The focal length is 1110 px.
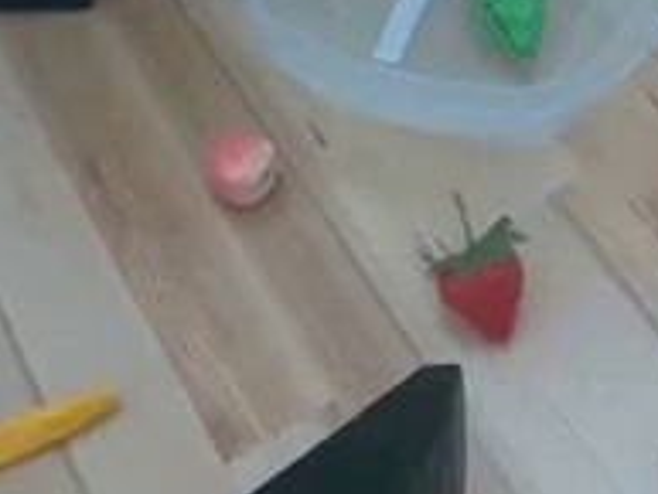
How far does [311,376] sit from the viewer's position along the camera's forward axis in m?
0.419

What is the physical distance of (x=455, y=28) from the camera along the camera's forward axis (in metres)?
0.478

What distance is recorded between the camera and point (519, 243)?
430 mm

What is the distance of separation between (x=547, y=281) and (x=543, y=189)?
0.042 meters

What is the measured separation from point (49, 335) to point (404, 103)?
6.27 inches

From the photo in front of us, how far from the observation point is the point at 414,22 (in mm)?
483

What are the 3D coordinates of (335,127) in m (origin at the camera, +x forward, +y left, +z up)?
(0.470, -0.005, 0.050)

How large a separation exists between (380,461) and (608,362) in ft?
1.099

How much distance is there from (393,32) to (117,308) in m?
0.162

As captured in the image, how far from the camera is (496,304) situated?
40.1cm

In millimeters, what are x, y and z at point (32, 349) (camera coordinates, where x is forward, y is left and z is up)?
(443, 107, -38)

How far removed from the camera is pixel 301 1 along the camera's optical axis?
0.497 m

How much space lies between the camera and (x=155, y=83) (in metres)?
0.496

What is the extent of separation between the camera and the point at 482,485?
38.9 cm

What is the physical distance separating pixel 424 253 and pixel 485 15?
10.5 cm

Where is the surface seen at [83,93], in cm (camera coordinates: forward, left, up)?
(49.9, 10.1, 6.6)

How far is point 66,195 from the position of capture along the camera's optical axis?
18.68 inches
